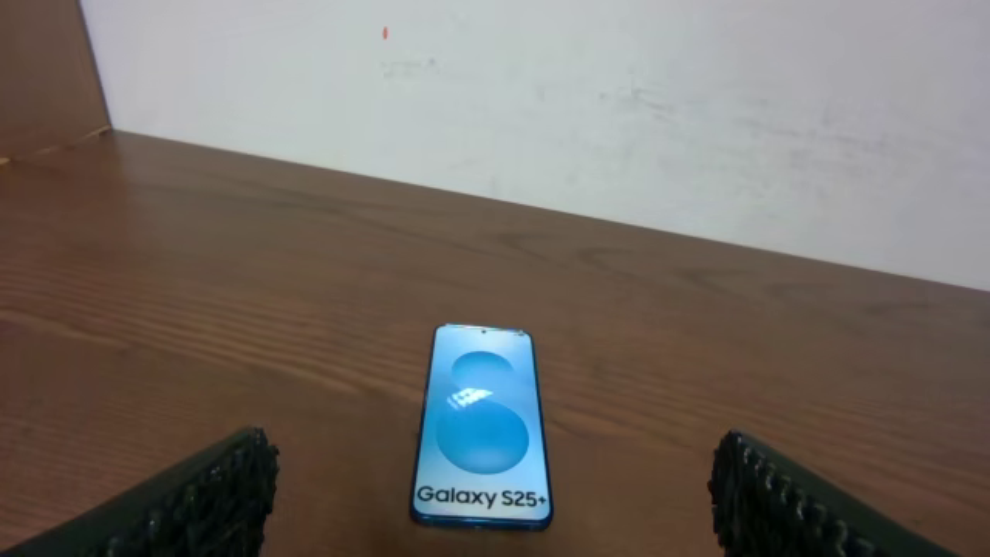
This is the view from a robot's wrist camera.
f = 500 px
> How far apart sideways are the gripper tips and the phone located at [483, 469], and in what direction? [inches] Positive means right.
-0.3
> How far in the gripper's pointing direction does the phone lie beyond the fingertips? [inches]
5.2
> I'd like to know the vertical offset, gripper frame, from my fingers' line to the phone. [inches] Count down as positive.
5.7
